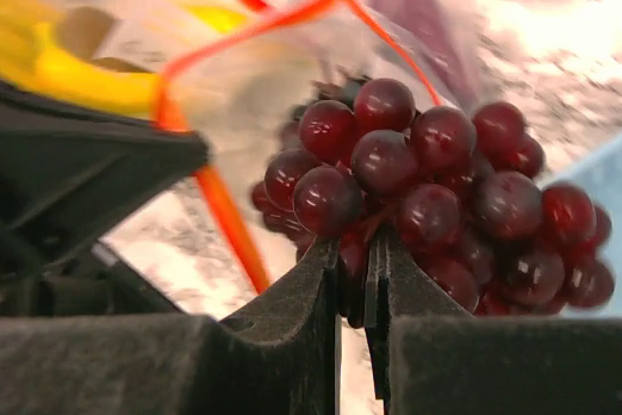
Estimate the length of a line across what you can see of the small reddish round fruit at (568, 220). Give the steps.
Actual size ≈ 2.0 cm
Endpoints: (568, 184), (568, 245)
Apparent size = 245 - 184 = 61 px
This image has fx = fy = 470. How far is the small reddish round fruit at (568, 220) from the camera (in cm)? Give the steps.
Distance = focal length · actual size / apparent size = 470 · 2.0 / 61 = 15.4 cm
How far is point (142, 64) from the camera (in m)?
0.333
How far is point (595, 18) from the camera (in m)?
0.324
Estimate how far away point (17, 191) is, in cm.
18.4
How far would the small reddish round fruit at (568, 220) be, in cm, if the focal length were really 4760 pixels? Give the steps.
Distance = focal length · actual size / apparent size = 4760 · 2.0 / 61 = 156.1 cm
